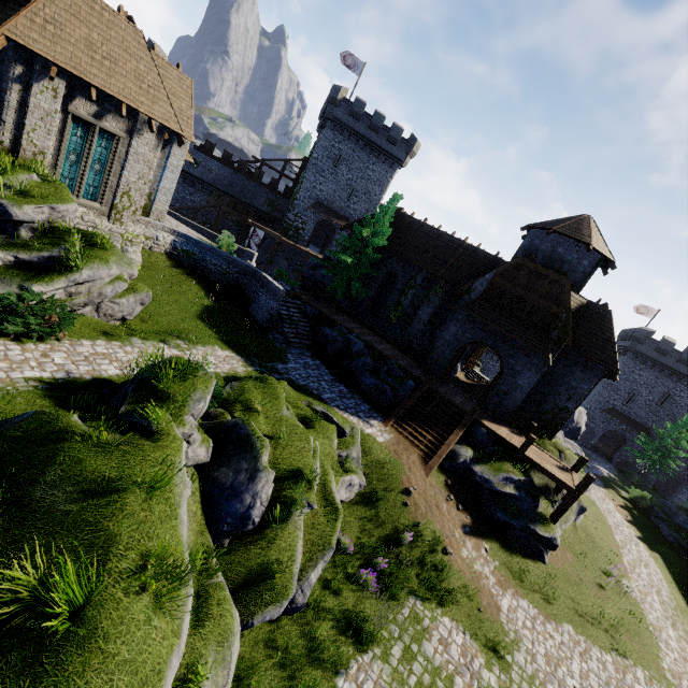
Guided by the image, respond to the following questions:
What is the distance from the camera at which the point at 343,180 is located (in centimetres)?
4166

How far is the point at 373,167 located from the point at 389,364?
30618 millimetres

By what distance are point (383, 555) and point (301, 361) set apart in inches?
421

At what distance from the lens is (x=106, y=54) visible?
15.0 meters

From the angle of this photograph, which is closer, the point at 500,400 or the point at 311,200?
the point at 500,400

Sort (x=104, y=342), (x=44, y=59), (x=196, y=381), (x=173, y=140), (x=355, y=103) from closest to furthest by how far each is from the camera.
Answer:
(x=196, y=381) → (x=104, y=342) → (x=44, y=59) → (x=173, y=140) → (x=355, y=103)

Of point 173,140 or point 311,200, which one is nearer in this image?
point 173,140

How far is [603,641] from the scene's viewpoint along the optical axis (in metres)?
14.5

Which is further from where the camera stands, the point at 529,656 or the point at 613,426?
the point at 613,426

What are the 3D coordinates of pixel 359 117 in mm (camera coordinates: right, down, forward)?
(1750, -25408, 38625)

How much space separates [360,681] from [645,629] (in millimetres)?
16736

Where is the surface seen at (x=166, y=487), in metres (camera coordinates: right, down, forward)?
(-3.44, 2.78, 6.66)

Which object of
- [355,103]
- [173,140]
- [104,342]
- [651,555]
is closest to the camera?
[104,342]

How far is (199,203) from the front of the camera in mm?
41625

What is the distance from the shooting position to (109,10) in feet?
49.3

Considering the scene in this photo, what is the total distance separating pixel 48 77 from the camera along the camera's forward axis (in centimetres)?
1344

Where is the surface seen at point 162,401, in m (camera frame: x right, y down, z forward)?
(-4.72, 1.50, 8.96)

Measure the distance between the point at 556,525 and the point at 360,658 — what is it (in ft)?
44.2

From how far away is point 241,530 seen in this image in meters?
8.94

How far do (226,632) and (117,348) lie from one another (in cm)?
936

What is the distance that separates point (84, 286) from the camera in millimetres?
12164

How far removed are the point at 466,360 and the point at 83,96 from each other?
30919 millimetres

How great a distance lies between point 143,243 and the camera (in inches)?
819
